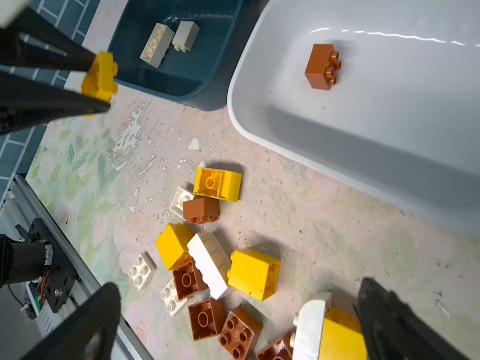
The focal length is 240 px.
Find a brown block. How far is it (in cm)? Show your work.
Pixel: (323, 63)
Endpoints: (308, 62), (336, 70)
Apparent span = sqrt((336 - 308)^2 + (70 - 62)^2) = 29 px
Physical span ≈ 2.8 cm
Distance from the camera = focal length * physical span / apparent span = 240 * 2.8 / 29 = 23.2 cm
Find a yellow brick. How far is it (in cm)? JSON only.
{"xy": [172, 240], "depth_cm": 29.1}
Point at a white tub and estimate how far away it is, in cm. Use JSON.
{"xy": [441, 124], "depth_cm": 20.6}
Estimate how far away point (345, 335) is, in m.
0.182
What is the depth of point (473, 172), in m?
0.190
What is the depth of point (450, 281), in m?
0.184
